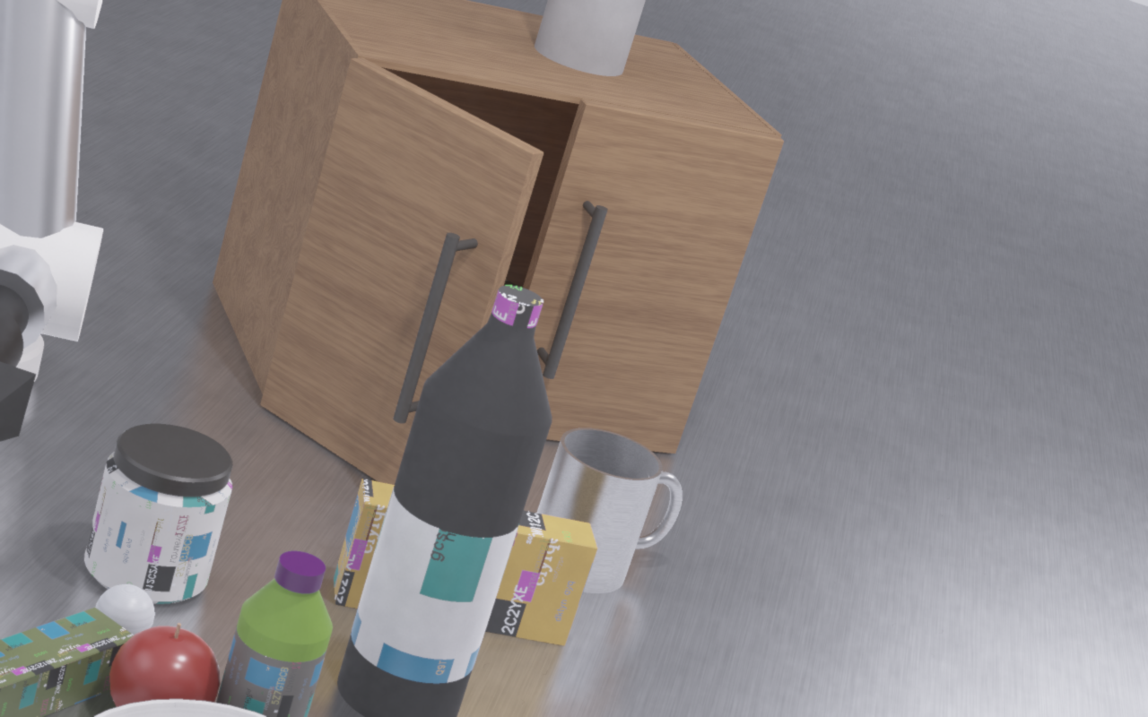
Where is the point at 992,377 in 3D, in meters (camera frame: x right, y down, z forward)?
(0.491, 0.023, 2.464)

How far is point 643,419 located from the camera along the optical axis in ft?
6.415

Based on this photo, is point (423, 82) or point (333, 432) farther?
point (423, 82)

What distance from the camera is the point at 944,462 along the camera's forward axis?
2.173 metres

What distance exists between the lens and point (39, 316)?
1.481m

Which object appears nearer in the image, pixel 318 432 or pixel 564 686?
pixel 564 686

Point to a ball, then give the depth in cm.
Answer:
(127, 607), 140.6 cm

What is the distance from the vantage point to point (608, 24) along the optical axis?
73.54 inches

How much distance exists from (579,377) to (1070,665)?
0.501 meters

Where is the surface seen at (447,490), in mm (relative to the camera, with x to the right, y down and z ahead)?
(-82, 86, 1362)

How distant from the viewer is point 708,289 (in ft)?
6.276

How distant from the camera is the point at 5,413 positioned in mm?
1367

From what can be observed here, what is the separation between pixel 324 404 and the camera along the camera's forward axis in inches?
69.89

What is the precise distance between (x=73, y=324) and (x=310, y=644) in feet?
1.150

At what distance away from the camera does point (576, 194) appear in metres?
1.823

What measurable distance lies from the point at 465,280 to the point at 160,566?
353 millimetres

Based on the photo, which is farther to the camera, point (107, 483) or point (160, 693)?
point (107, 483)

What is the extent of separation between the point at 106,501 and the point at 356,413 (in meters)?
0.329
